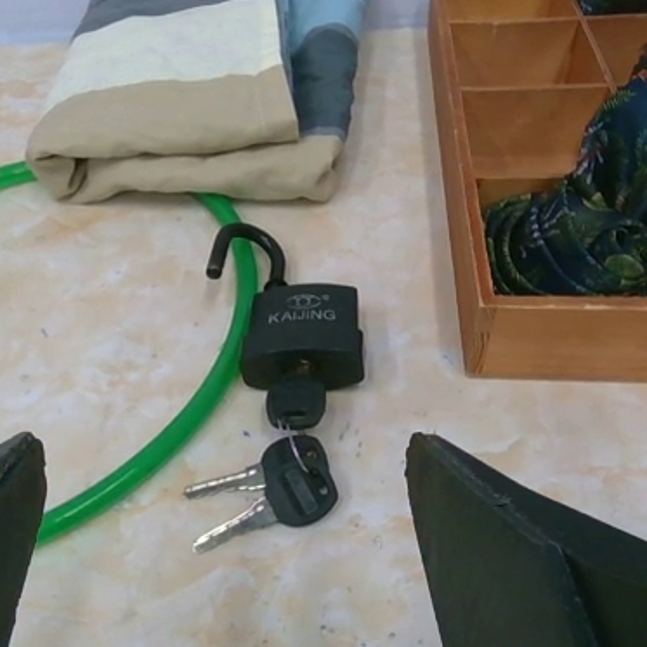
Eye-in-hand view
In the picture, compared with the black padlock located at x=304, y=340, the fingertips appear lower.
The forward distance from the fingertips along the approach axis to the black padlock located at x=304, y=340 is 12.1 centimeters.
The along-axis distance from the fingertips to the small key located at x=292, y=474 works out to 6.3 centimeters.
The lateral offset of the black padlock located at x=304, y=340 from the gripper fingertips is 2.9 centimeters to the right.
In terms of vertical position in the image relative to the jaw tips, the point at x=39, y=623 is further down.
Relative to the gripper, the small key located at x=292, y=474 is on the right.
